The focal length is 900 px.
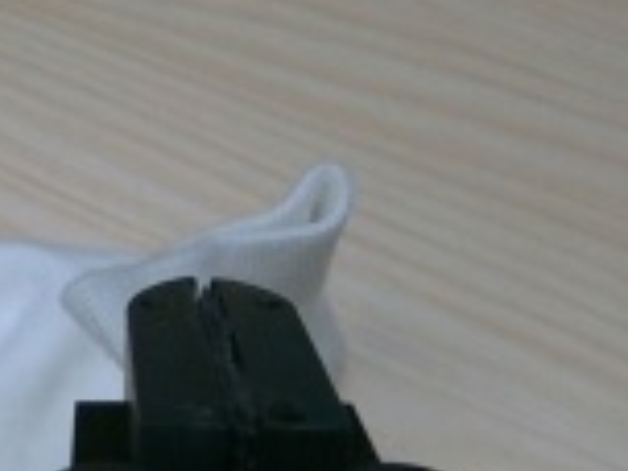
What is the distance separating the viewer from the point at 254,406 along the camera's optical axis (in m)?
0.072

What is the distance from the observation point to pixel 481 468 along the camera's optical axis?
0.626 feet

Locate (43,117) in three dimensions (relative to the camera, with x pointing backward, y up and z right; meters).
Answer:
(-0.239, 0.032, -0.074)

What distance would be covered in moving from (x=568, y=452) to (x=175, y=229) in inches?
3.94

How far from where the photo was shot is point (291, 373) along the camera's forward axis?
0.254 feet

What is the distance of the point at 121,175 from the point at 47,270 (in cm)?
3.8

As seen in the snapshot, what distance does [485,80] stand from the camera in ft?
0.858

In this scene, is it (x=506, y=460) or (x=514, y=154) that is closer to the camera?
(x=506, y=460)

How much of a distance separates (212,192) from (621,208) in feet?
0.324

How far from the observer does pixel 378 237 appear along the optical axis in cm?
22.5

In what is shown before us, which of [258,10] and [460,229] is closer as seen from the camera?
[460,229]

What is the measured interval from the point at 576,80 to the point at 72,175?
0.453 ft

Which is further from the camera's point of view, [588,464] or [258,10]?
[258,10]

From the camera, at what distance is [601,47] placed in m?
0.273

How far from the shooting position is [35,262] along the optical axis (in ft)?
0.667

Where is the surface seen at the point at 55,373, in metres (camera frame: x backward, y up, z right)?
(-0.187, -0.030, -0.056)

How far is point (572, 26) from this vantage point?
278 mm

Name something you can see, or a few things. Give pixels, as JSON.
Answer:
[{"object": "cuff", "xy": [291, 241]}]
